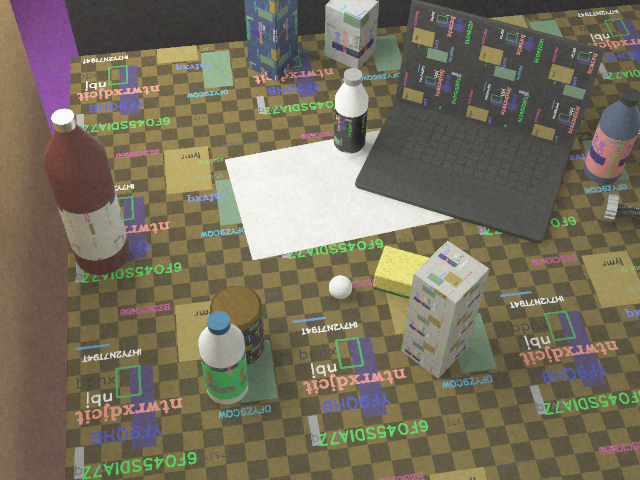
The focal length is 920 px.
Which lies at the greater depth: the bottle @ (614, 139) or the surface at (605, 55)? Answer: the surface at (605, 55)
Estimate how far from the lens the surface at (506, 204) is. Roughly is fine. Answer: 1.6 m
Give the depth of the ball @ (340, 287) relative to the camera. Roughly is fine. Answer: 1.4 m
Which one is deeper in the image, the surface at (244, 322) or the surface at (552, 167)? Answer: the surface at (552, 167)
